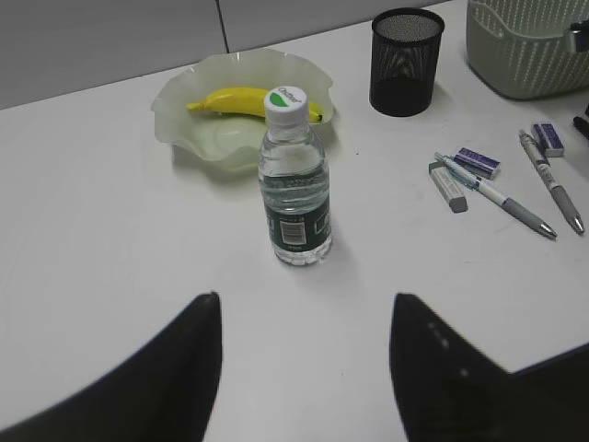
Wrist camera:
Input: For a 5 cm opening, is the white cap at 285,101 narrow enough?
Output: Yes.
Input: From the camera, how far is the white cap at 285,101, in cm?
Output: 31.3 cm.
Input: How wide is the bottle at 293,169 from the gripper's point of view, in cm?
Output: 5.4 cm.
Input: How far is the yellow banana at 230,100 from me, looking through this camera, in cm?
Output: 56.6 cm.
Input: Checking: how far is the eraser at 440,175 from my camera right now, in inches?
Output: 19.1 in.
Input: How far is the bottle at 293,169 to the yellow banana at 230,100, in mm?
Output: 264 mm.
